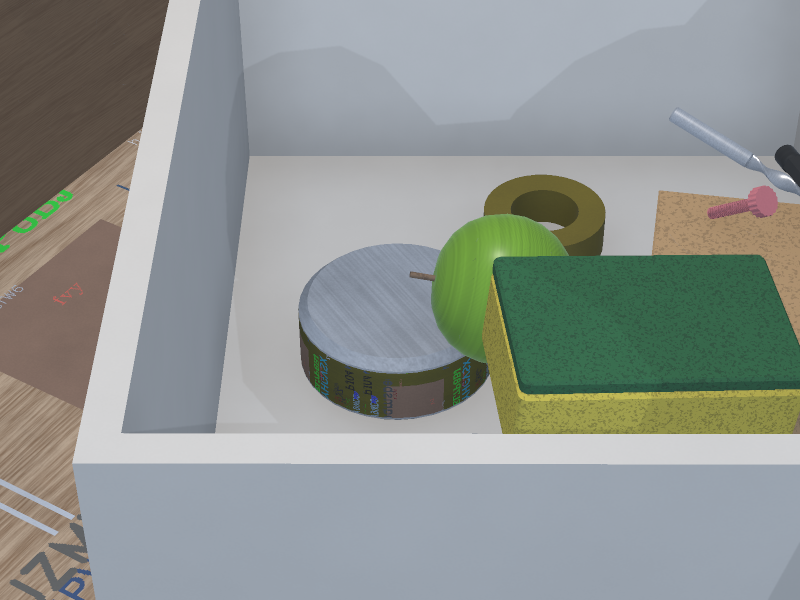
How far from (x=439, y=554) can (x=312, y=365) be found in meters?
0.243

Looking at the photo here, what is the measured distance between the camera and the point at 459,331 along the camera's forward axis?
704mm

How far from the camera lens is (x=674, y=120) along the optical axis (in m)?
0.721

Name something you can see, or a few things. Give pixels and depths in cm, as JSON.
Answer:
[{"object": "can", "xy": [382, 337], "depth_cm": 74.3}, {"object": "sponge", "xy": [640, 345], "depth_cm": 58.6}]

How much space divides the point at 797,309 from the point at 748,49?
0.237 m

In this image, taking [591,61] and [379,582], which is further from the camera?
[591,61]

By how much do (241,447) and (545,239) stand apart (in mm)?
235

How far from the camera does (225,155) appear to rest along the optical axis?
31.10 inches

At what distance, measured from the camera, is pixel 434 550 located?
1.714ft

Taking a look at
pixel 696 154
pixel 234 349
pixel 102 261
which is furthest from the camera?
pixel 696 154

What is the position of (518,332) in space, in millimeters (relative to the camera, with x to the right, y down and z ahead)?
(39, 11, 585)

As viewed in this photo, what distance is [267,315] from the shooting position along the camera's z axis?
0.809m

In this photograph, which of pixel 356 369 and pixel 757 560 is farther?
pixel 356 369

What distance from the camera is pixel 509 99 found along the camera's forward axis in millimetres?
883

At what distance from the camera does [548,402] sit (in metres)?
0.575

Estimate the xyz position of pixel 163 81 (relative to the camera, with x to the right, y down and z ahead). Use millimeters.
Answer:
(-87, -80, 652)

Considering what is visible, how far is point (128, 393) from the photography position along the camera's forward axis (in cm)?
52.3

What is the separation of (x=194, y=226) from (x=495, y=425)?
161mm
